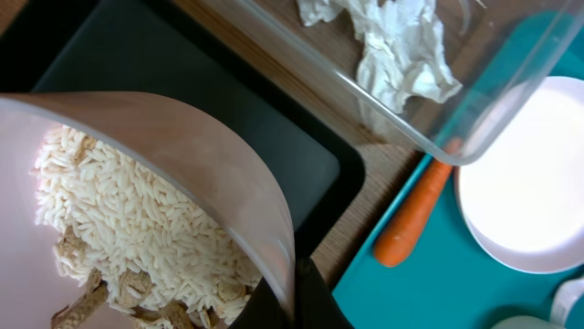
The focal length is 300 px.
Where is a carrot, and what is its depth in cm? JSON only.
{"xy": [396, 241], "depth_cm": 25.7}
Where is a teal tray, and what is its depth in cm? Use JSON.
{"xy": [451, 289], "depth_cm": 29.7}
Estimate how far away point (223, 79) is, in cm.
25.8
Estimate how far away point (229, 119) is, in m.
0.261
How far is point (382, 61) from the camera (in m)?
0.259
